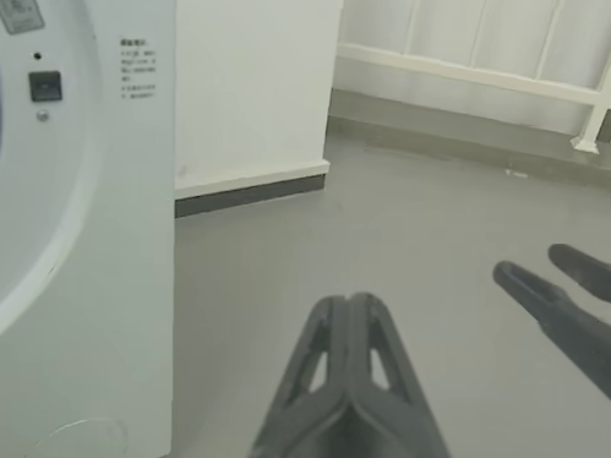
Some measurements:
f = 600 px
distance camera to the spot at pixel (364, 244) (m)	1.28
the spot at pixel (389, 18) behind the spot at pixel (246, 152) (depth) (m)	0.55
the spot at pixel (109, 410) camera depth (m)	0.66
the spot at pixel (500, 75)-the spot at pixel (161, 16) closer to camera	spot at pixel (161, 16)
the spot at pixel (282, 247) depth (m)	1.22
